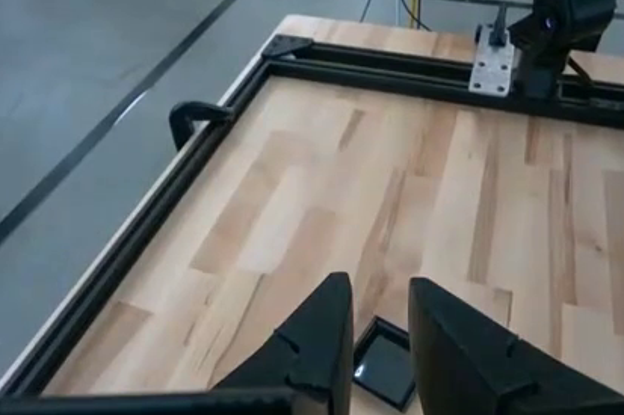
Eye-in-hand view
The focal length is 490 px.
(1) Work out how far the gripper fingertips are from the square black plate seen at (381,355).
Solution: 315 millimeters
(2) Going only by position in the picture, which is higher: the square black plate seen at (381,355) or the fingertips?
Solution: the fingertips
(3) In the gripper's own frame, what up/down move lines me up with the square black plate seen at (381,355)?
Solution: 196 millimeters down
